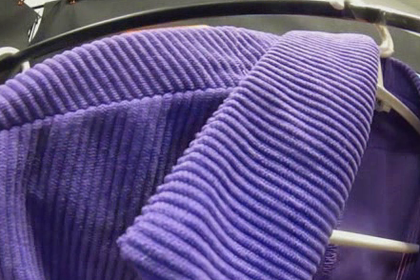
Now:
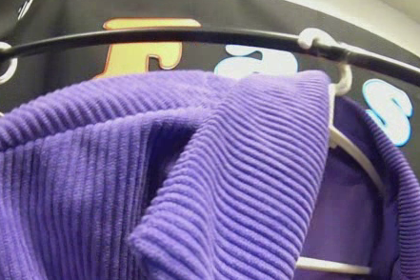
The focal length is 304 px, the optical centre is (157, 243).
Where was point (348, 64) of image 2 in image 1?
[385, 25]
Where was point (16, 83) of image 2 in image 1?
hidden
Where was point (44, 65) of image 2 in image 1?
hidden
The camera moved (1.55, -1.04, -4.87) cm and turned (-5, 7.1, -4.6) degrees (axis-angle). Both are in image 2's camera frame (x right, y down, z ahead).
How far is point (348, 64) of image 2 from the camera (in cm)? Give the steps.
Same point in image 1: (385, 25)
Lens distortion: too large to triangulate
Depth ≈ 15.0 cm
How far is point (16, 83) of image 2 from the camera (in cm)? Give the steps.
Same point in image 1: hidden, so can't triangulate
Depth ≈ 67.6 cm
